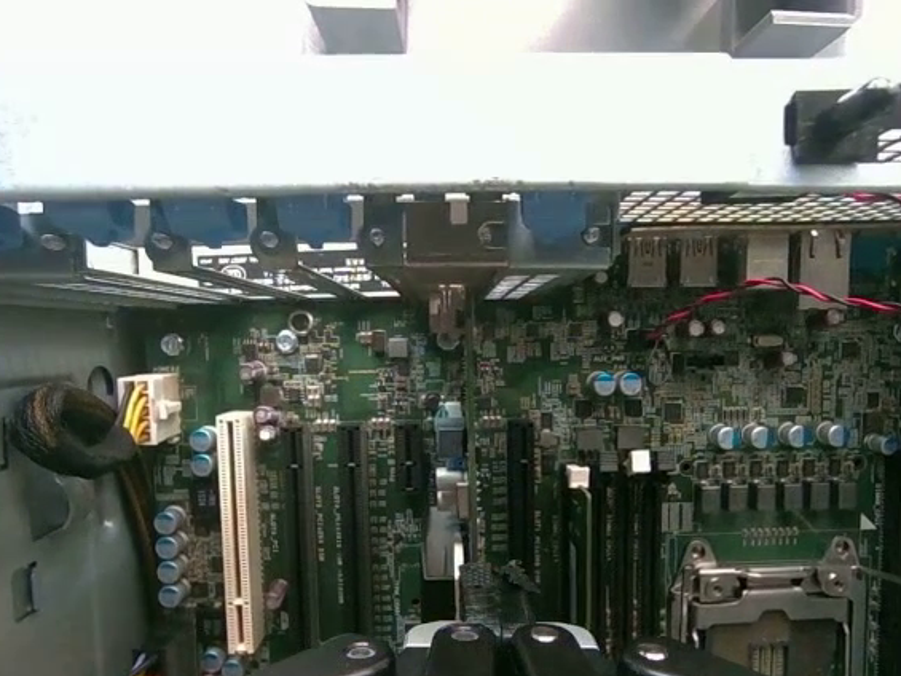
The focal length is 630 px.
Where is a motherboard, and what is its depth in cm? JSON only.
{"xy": [675, 467], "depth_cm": 23.4}
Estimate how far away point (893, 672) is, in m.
0.241
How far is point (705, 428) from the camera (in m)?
0.233
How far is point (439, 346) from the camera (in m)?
0.230
